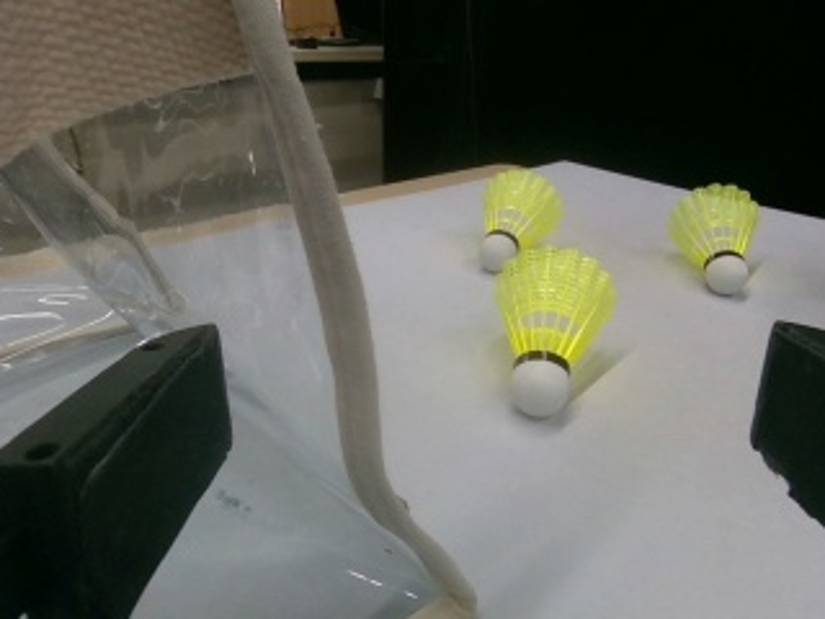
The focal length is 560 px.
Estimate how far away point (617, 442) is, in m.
0.245
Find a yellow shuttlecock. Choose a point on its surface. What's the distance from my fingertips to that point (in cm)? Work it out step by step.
Where the fingertips would meet: at (481, 346), depth ≈ 11.4 cm
Yellow shuttlecock: at (553, 290), depth ≈ 27.2 cm
Ahead = object depth − fingertip depth = 27.2 − 11.4 = 15.8 cm
Right of the fingertips ≈ 4.8 cm
Down from the fingertips ≈ -1.7 cm
Straight-line distance = √(ahead² + right² + down²) = √(15.8² + 4.8² + (-1.7)²) = 16.6 cm
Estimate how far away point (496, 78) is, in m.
1.279
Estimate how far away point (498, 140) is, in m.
1.308
